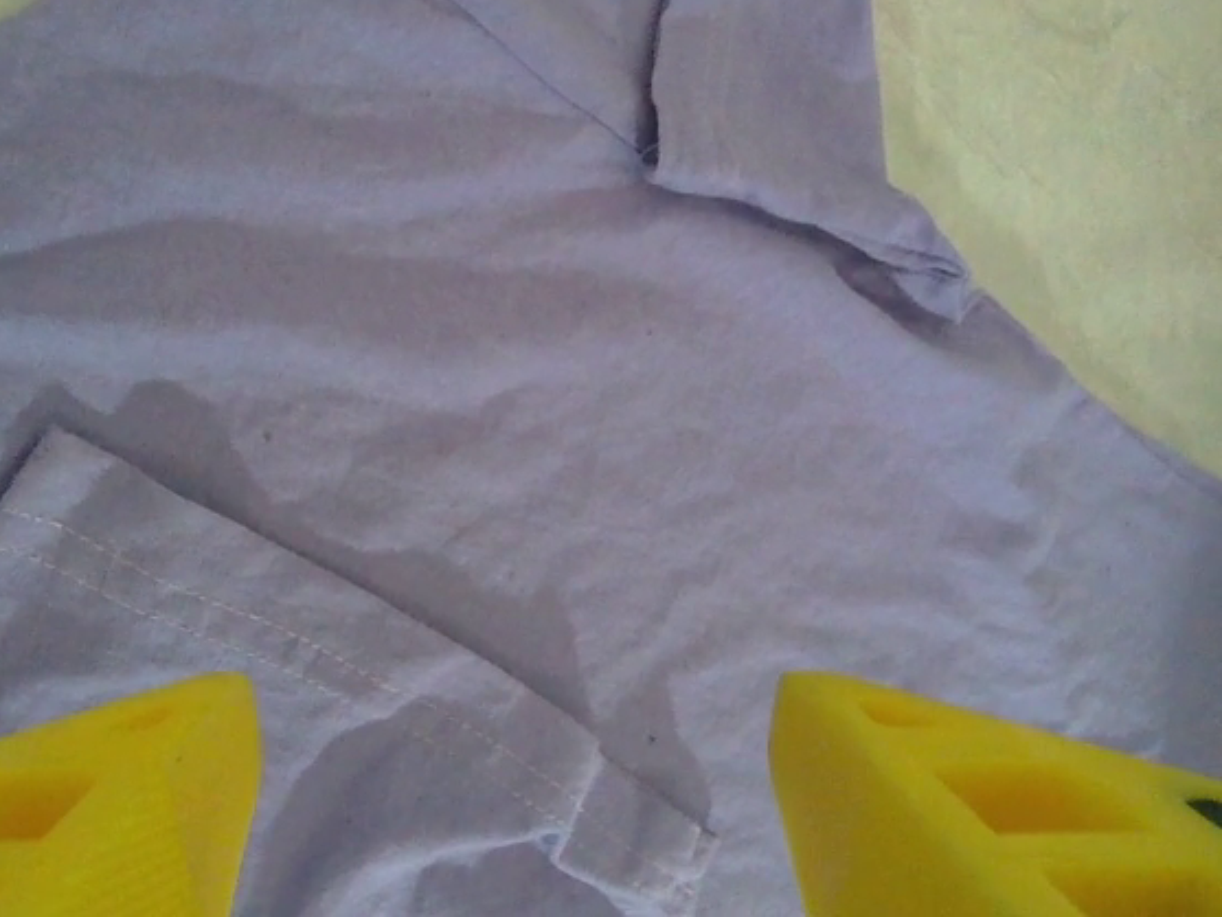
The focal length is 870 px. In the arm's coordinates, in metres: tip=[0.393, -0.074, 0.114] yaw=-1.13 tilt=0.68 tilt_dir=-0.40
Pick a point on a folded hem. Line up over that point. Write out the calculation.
Folded hem: pixel (365, 654)
Going straight down, the gripper lands at: (274, 562)
Offset right in the image: about 0.018 m
Offset up in the image: about -0.022 m
Image right, in the arm's axes = (cos(yaw), sin(yaw)) = (cos(-1.13), sin(-1.13)) = (0.427, -0.904)
Image up, in the arm's axes = (-sin(yaw), cos(yaw)) = (0.904, 0.427)
Move = offset right * image right + offset up * image up = 0.018 * (0.427, -0.904) + (-0.022) * (0.904, 0.427) = (-0.012, -0.026) m
Goal = tip + move = (0.393, -0.074) + (-0.012, -0.026) = (0.381, -0.100) m
Length of the move = sqrt((-0.012)^2 + (-0.026)^2) = 0.029 m
Lined up already (within 0.02 m)? 0.029 >= 0.02, so no
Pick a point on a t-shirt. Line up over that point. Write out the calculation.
T-shirt: pixel (479, 303)
Going straight down, the gripper lands at: (274, 562)
Offset right in the image: about 0.046 m
Offset up in the image: about 0.052 m
Image right, in the arm's axes = (cos(yaw), sin(yaw)) = (cos(-1.13), sin(-1.13)) = (0.427, -0.904)
Image up, in the arm's axes = (-sin(yaw), cos(yaw)) = (0.904, 0.427)
Move = offset right * image right + offset up * image up = 0.046 * (0.427, -0.904) + 0.052 * (0.904, 0.427) = (0.067, -0.019) m
Goal = tip + move = (0.393, -0.074) + (0.067, -0.019) = (0.460, -0.093) m
Length of the move = sqrt(0.067^2 + (-0.019)^2) = 0.070 m
Lined up already (within 0.02 m)? 0.070 >= 0.02, so no
